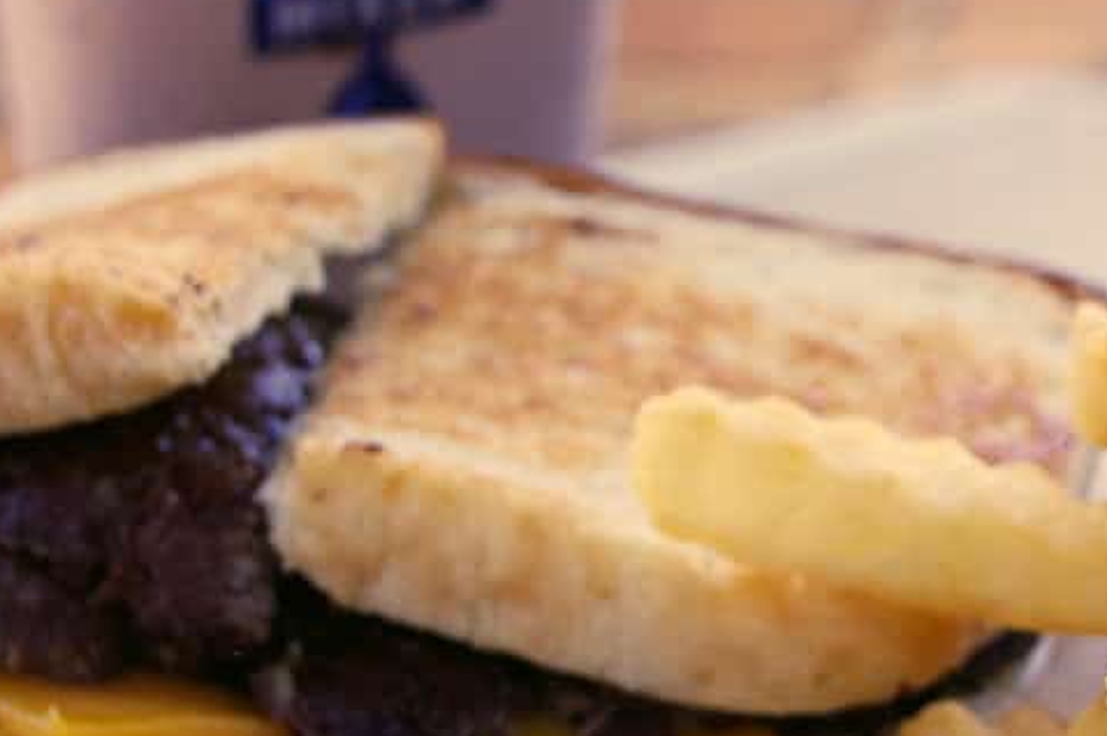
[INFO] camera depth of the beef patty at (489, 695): 407 mm.
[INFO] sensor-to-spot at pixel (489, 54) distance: 588 mm.
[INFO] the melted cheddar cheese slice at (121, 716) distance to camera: 407 mm.
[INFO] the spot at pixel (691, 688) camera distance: 397 mm.
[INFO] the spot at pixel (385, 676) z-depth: 409 mm.
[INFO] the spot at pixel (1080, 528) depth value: 378 mm.
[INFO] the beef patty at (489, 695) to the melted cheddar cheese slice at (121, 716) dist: 38 mm.
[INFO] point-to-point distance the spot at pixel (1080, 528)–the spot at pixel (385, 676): 79 mm.
